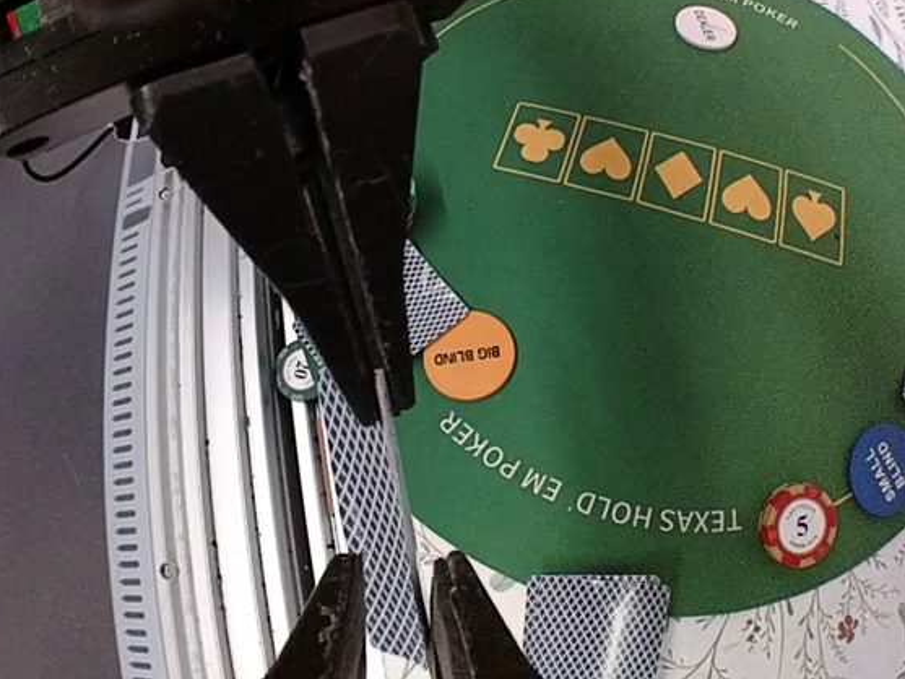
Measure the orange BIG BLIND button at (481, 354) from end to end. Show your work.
Actual size ≈ 4.8 cm
Endpoints: (437, 389), (509, 333)
Size in pixels = sqrt((509 - 437)^2 + (389 - 333)^2) = 91 px
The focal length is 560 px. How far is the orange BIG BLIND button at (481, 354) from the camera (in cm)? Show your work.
Distance = focal length * actual size / size in pixels = 560 * 4.8 / 91 = 29.5 cm
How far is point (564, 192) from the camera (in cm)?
31.3
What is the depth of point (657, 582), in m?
0.20
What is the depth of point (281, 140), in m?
0.08
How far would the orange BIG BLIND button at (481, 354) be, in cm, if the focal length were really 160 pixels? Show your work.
Distance = focal length * actual size / size in pixels = 160 * 4.8 / 91 = 8.4 cm
